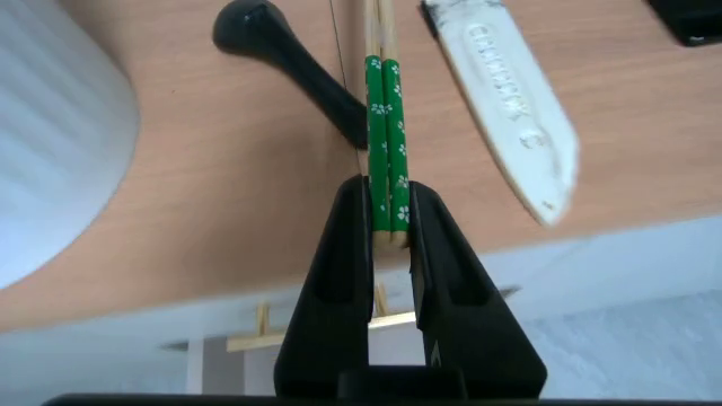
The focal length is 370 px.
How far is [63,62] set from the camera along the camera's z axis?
16.9cm

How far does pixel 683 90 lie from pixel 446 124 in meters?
0.153

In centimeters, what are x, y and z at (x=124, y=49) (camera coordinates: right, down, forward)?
(-17.1, -11.0, 26.5)

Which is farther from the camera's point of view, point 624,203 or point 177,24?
point 177,24

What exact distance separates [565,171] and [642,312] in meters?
0.903

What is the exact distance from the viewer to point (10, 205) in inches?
6.39

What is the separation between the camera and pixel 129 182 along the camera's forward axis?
0.212m

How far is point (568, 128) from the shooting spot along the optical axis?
21.4cm

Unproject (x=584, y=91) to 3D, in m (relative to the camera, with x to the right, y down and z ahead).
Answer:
(0.143, -0.069, 0.233)

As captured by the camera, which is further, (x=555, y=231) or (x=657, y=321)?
(x=657, y=321)

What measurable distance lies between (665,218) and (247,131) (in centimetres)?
24.2

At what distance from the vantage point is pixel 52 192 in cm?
17.5

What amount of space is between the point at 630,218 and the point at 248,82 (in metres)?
0.241

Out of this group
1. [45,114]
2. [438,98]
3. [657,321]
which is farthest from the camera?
[657,321]

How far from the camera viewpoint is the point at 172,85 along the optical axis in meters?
0.245

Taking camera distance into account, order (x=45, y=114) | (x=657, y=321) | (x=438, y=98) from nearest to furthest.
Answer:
(x=45, y=114), (x=438, y=98), (x=657, y=321)

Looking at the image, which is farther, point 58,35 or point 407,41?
point 407,41

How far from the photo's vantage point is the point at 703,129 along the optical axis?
0.705 feet

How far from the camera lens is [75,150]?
179 mm

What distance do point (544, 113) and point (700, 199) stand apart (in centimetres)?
9.4

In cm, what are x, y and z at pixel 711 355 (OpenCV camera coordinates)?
(78.1, 34.6, 81.2)

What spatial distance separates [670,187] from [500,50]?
12.7cm

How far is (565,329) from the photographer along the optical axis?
0.855m
